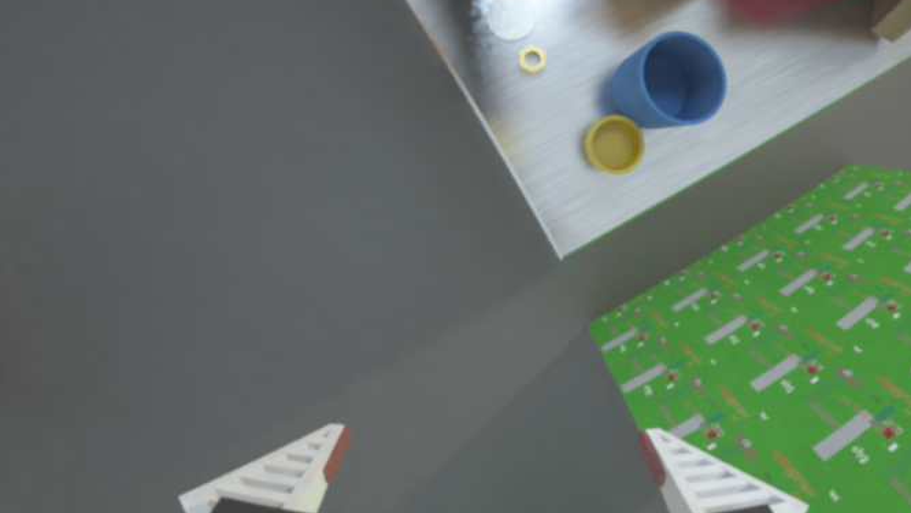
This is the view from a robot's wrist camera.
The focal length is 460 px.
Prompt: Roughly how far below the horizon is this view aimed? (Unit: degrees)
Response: 76 degrees.

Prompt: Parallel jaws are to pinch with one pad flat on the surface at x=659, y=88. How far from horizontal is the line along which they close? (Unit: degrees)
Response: 90 degrees.

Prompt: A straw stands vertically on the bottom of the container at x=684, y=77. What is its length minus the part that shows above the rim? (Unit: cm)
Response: 4 cm.

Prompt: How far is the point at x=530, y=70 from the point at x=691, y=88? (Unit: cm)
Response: 8 cm.

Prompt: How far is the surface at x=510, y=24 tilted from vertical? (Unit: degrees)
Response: 90 degrees.

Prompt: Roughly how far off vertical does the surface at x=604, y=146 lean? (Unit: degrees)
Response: 90 degrees.

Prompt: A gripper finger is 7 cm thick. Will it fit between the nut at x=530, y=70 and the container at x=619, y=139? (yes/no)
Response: No.

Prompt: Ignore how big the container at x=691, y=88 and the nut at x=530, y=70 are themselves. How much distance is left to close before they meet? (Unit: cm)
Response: 4 cm.

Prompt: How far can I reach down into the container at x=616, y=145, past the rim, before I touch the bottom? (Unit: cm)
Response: 1 cm.

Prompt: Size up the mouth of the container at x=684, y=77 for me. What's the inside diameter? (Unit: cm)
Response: 4 cm.

